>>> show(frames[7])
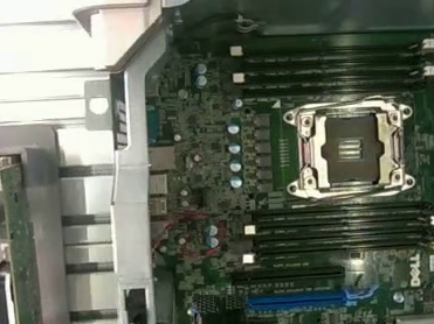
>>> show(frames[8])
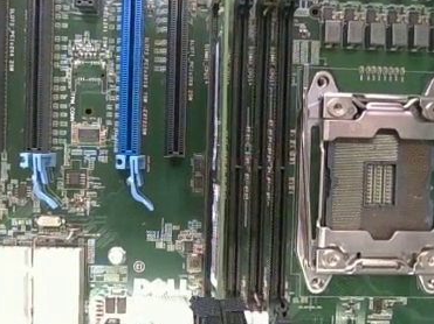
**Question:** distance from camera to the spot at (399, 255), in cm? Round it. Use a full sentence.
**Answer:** The distance from the camera to the spot at (399, 255) comes out to 22 cm.

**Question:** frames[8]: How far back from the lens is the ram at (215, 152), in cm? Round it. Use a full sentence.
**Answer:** Relative to the camera, the ram at (215, 152) sits at a depth of 21 cm.

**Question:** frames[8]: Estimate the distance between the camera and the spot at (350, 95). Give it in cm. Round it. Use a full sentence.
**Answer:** From the lens, the spot at (350, 95) is about 21 cm away.

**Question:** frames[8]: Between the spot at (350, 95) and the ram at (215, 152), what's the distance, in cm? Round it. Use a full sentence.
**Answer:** A string stretched from the spot at (350, 95) to the ram at (215, 152) would measure 7 cm.

